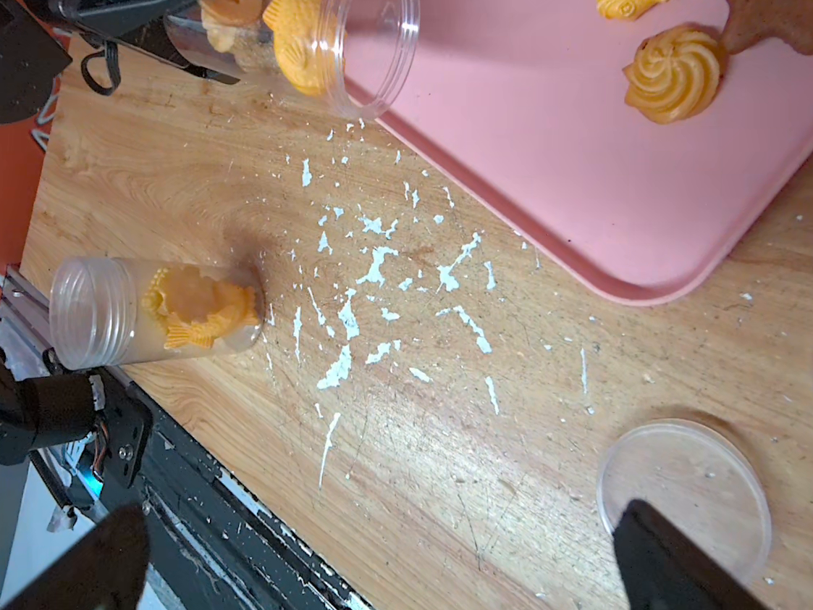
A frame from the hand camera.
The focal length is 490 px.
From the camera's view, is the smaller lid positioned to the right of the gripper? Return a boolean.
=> true
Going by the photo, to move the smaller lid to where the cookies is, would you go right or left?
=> left
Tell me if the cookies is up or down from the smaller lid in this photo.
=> up
